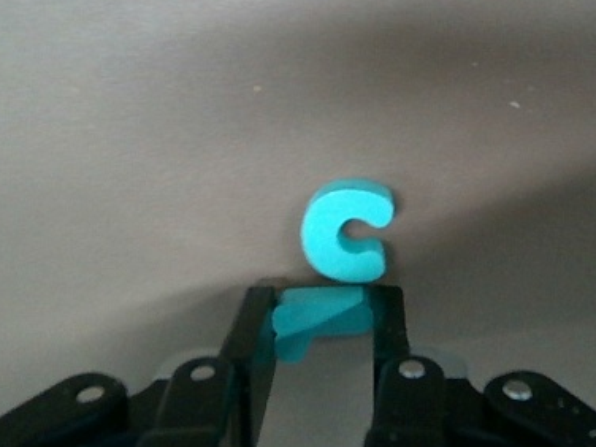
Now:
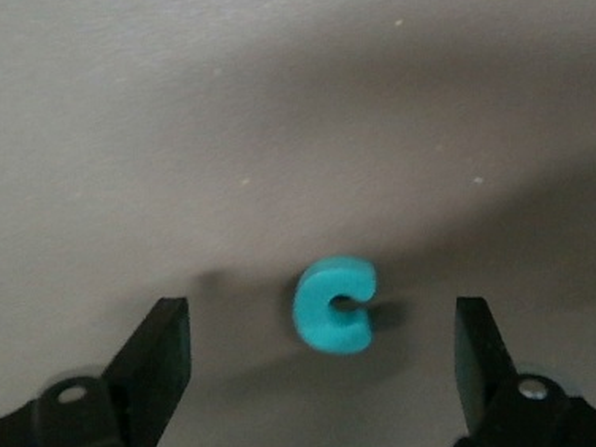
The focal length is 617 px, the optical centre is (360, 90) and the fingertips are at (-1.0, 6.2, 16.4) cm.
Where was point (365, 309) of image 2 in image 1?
[379, 238]
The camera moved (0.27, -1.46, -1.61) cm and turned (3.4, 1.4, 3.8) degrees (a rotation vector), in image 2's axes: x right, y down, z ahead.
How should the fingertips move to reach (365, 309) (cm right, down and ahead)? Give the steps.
Same point in image 1: (379, 238)
Lens distortion: small
Without the rotation = (379, 238) rotated by (-3.4, -1.4, -3.8) degrees = (375, 276)
Shift in y = 276 - 309 = -33 px
Pixels from centre = 276 - 90 = 186 px
Depth = (focal length * move down - pixels from centre * move ahead) / shift = (617 * (-1.46) - 186 * (-1.61)) / (-33) = (-900.82 - (-299.46)) / (-33) = -601.36 / (-33) = 18.2 cm
Right of the camera = (x - centre x) * depth / focal length = (365 - 360) * 18.2 / 617 = 0.1 cm
Down from the camera = (y - centre y) * depth / focal length = (309 - 90) * 18.2 / 617 = 6.5 cm
Offset = (right, down, depth) - fingertips = (0.1, 6.5, 18.2) - (-1.0, 6.2, 16.4) = (1.1, 0.3, 1.8) cm
Between the fingers? no
